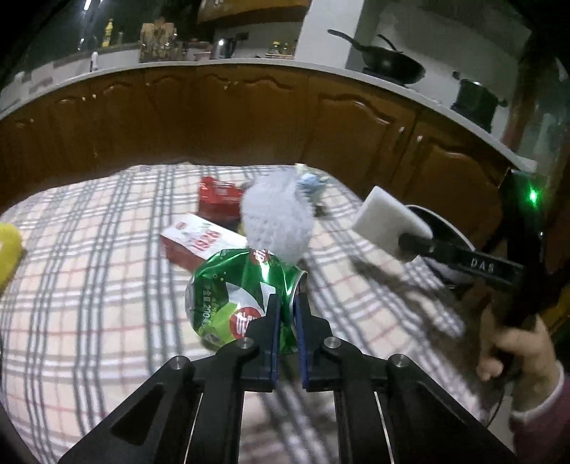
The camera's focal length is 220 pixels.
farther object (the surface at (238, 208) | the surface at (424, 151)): the surface at (424, 151)
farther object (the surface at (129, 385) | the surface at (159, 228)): the surface at (159, 228)
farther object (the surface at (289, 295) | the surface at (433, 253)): the surface at (433, 253)
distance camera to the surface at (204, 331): 0.137 m
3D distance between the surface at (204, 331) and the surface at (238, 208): 0.156 m
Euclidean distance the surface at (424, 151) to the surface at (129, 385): 0.907 m
